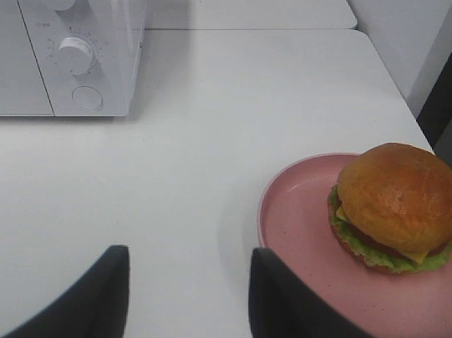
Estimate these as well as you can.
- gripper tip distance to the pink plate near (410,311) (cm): 31.0
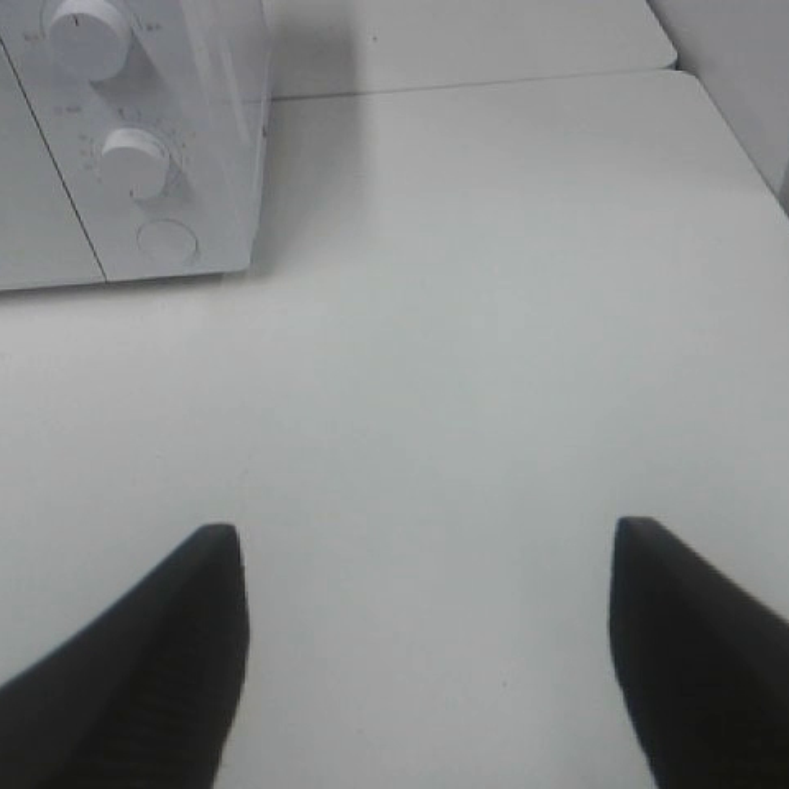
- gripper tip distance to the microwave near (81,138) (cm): 41.3
